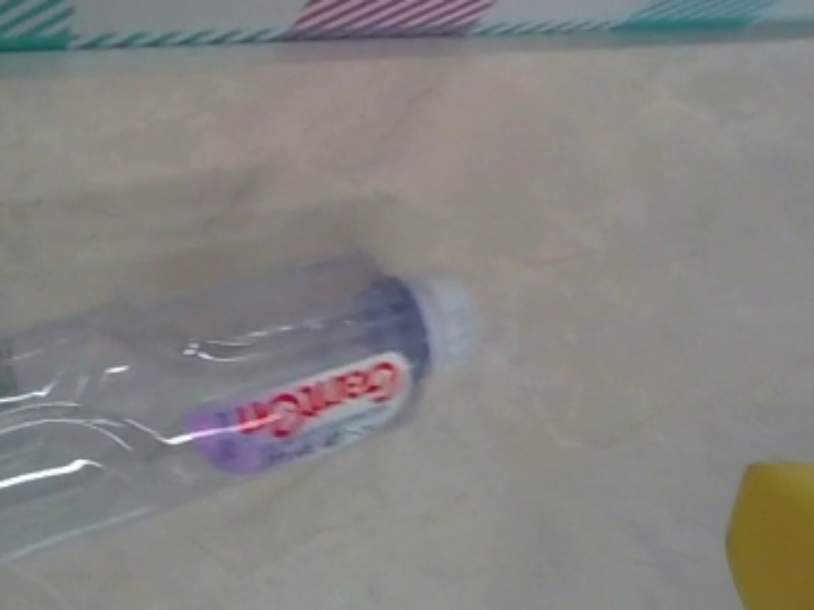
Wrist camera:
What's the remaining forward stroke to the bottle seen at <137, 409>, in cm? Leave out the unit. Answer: 10.1
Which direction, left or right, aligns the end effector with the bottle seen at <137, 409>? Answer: left
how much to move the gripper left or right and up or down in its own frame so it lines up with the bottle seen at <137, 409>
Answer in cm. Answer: left 3.5 / down 7.2
